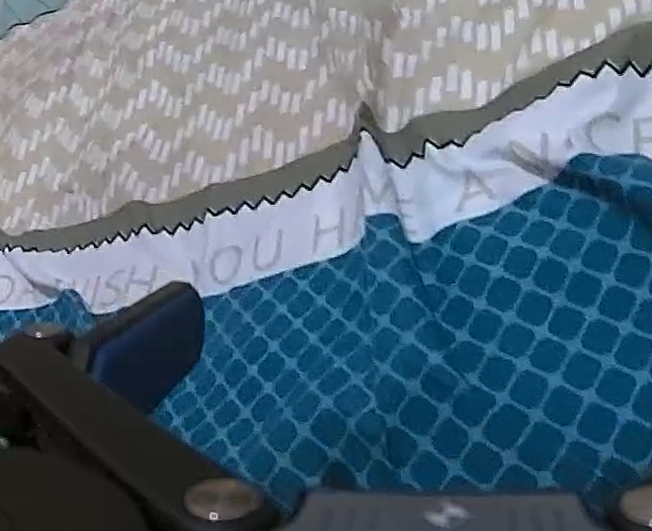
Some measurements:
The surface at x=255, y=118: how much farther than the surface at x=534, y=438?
14.9 centimetres
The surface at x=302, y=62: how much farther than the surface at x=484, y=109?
8.2 centimetres
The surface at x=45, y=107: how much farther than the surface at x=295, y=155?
13.2 centimetres
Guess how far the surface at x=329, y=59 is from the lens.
33.7 centimetres
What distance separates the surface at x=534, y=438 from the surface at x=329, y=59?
21.1 centimetres
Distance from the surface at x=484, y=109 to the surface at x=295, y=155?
8.5 centimetres
